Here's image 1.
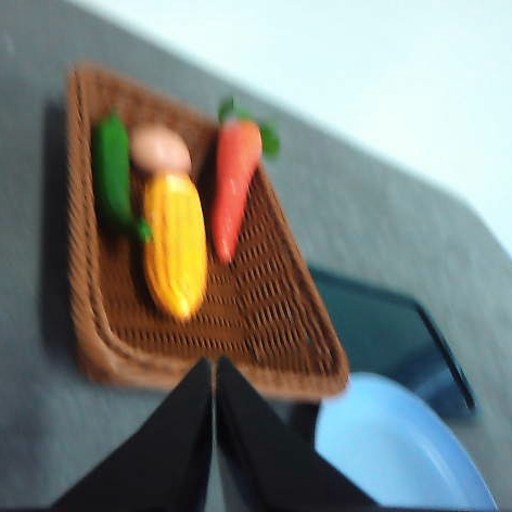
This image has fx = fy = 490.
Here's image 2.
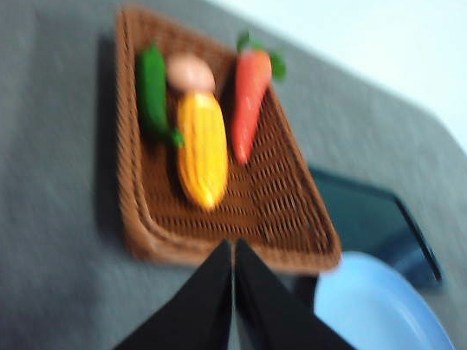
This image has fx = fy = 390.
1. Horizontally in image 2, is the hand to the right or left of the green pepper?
right
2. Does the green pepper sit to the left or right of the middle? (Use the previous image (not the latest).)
left
